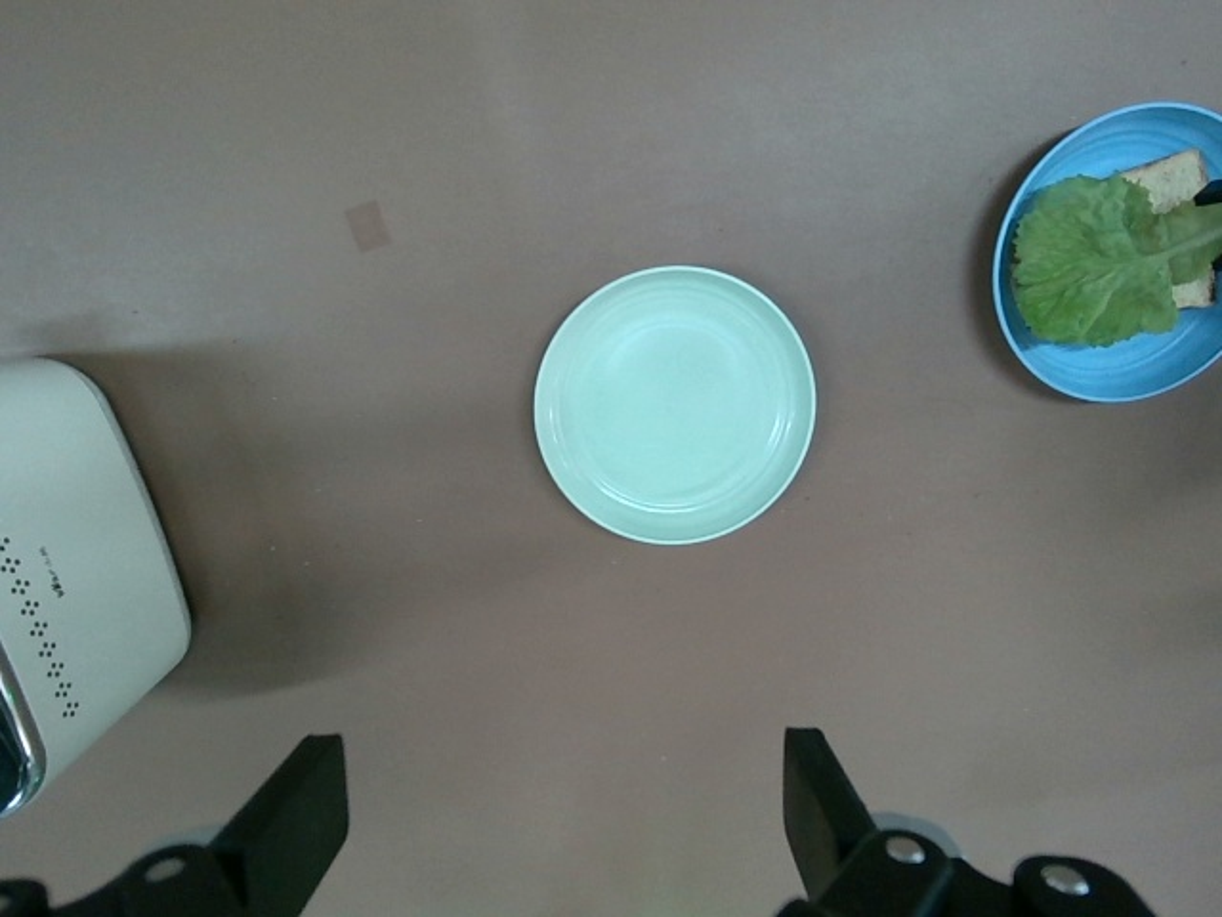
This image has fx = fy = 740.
The lettuce is placed, relative to the mint-green plate located at (676, 381), to the right in this shot.
compared to the blue plate located at (1148, 363), the mint-green plate located at (676, 381) is more to the left in this shot.
